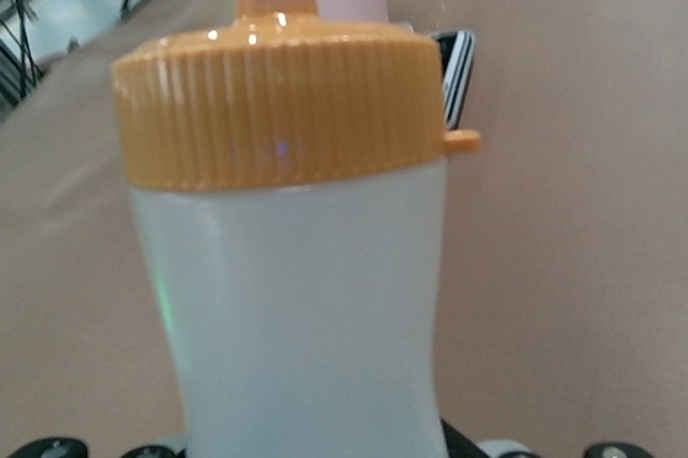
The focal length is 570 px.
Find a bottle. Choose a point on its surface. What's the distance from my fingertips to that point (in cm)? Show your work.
Where the fingertips would meet: at (349, 408), depth ≈ 16.4 cm
Bottle: at (287, 143), depth ≈ 9.4 cm
Forward = object depth - fingertip depth = 9.4 - 16.4 = -7.0 cm
Right of the fingertips ≈ -0.6 cm
Down from the fingertips ≈ -7.0 cm
Distance = √(forward² + right² + down²) = √((-7.0)² + (-0.6)² + (-7.0)²) = 9.9 cm
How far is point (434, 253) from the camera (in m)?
0.12
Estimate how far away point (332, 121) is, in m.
0.10
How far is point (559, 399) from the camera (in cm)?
28.5
